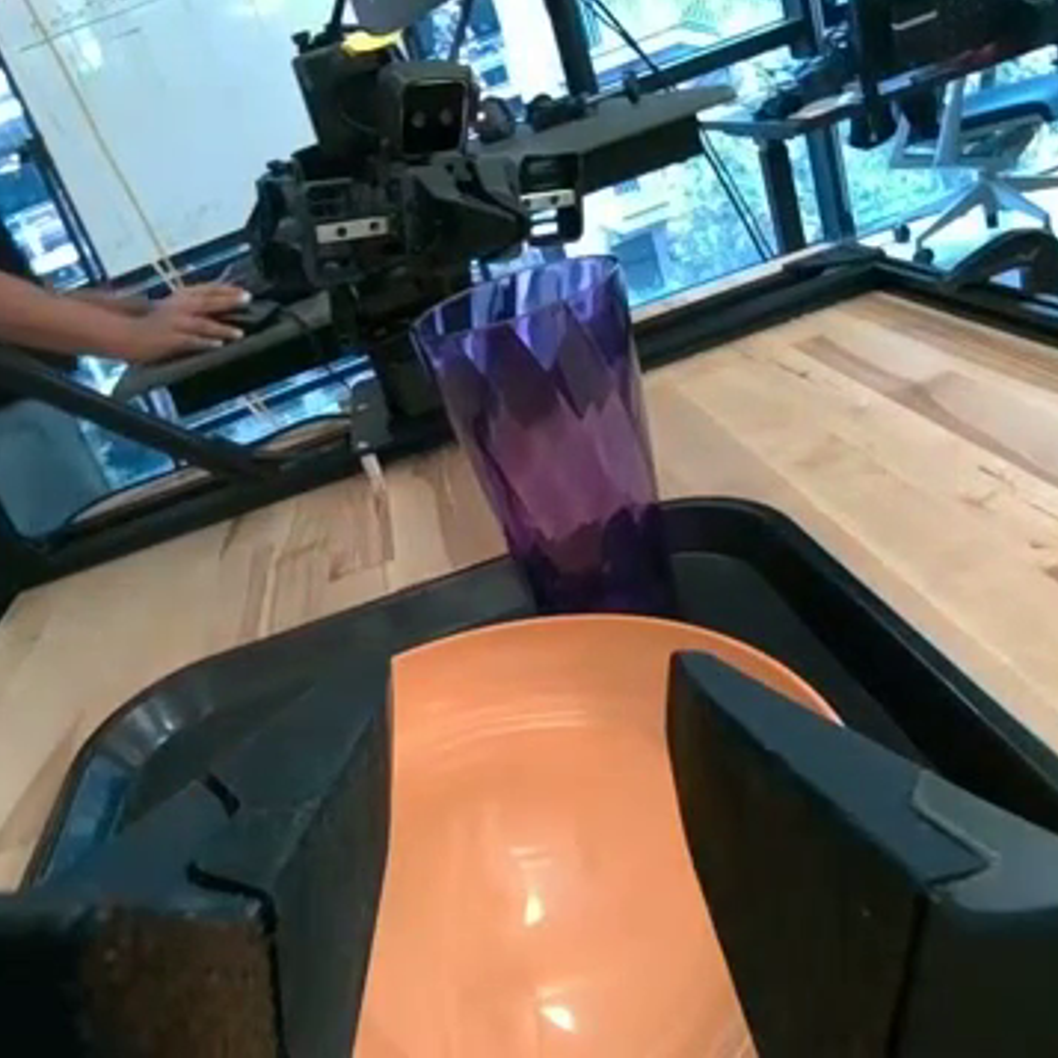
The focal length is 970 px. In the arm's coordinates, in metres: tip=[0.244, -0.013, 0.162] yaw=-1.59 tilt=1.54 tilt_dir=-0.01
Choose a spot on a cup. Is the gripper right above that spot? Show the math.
Cup: at (543, 422)
Where the gripper would land: below the image
Gap right in the image ≈ 0.008 m
Gap up in the image ≈ 0.272 m
Image right, in the arm's axes = (cos(yaw), sin(yaw)) = (cos(-1.59), sin(-1.59)) = (-0.019, -1.000)
Image up, in the arm's axes = (-sin(yaw), cos(yaw)) = (1.000, -0.019)
Move = gap right × image right + gap up × image up = 0.008 × (-0.019, -1.000) + 0.272 × (1.000, -0.019) = (0.272, -0.013) m
New position = tip + move = (0.244, -0.013) + (0.272, -0.013) = (0.516, -0.026) m
Distance to move = √(0.272² + (-0.013)²) = 0.272 m
Lined up (within 0.02 m)? 0.272 ≥ 0.02, so no
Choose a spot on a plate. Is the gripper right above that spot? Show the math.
Plate: at (520, 863)
Where the gripper would land: below the image
Gap right in the image ≈ -0.042 m
Gap up in the image ≈ 0.167 m
Image right, in the arm's axes = (cos(yaw), sin(yaw)) = (cos(-1.59), sin(-1.59)) = (-0.019, -1.000)
Image up, in the arm's axes = (-sin(yaw), cos(yaw)) = (1.000, -0.019)
Move = gap right × image right + gap up × image up = -0.042 × (-0.019, -1.000) + 0.167 × (1.000, -0.019) = (0.168, 0.039) m
New position = tip + move = (0.244, -0.013) + (0.168, 0.039) = (0.412, 0.026) m
Distance to move = √(0.168² + 0.039²) = 0.172 m
Lined up (within 0.02 m)? 0.172 ≥ 0.02, so no
